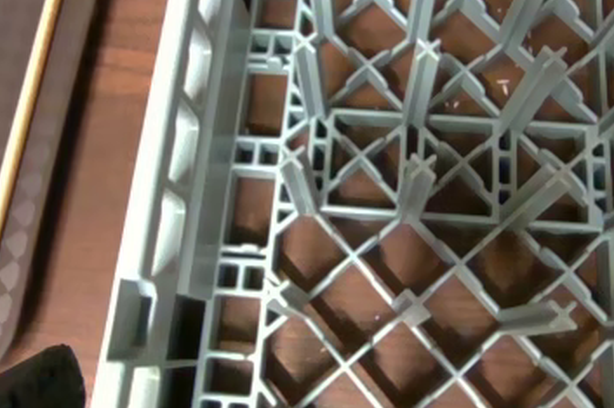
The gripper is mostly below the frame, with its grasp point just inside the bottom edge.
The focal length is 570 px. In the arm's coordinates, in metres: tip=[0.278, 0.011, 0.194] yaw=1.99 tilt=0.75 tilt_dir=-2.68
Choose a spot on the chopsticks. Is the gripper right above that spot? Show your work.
Chopsticks: at (9, 153)
Going straight down, the gripper lands at: (356, 379)
Offset right in the image ≈ -0.199 m
Offset up in the image ≈ 0.121 m
Image right, in the arm's axes = (cos(yaw), sin(yaw)) = (cos(1.99), sin(1.99)) = (-0.407, 0.913)
Image up, in the arm's axes = (-sin(yaw), cos(yaw)) = (-0.913, -0.407)
Move = offset right × image right + offset up × image up = -0.199 × (-0.407, 0.913) + 0.121 × (-0.913, -0.407) = (-0.029, -0.231) m
Goal = tip + move = (0.278, 0.011) + (-0.029, -0.231) = (0.249, -0.220) m
Distance to move = √((-0.029)² + (-0.231)²) = 0.233 m
Lined up (within 0.02 m)? 0.233 ≥ 0.02, so no
